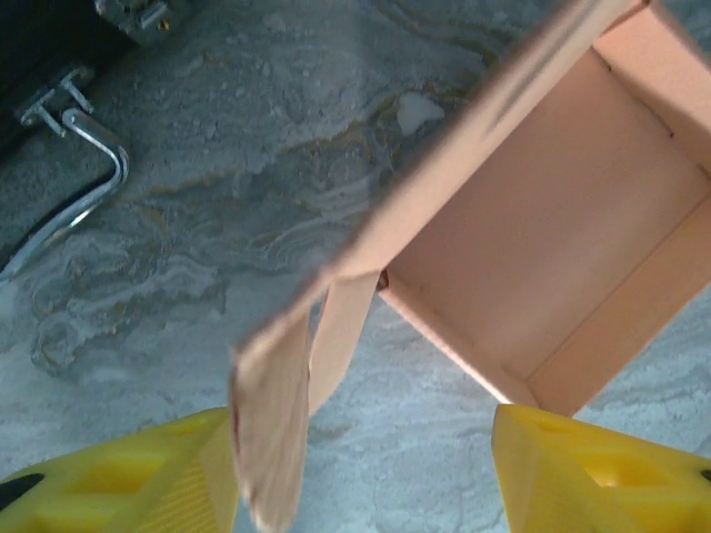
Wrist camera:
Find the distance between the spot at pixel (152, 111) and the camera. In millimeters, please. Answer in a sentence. In this image, the depth of the spot at pixel (152, 111) is roughly 200 mm.
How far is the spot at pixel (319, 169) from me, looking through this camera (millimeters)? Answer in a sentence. The distance from the camera to the spot at pixel (319, 169) comes out to 208 mm.
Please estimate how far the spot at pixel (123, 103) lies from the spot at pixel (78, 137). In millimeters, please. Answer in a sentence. As the crow flies, the spot at pixel (123, 103) to the spot at pixel (78, 137) is 27 mm.
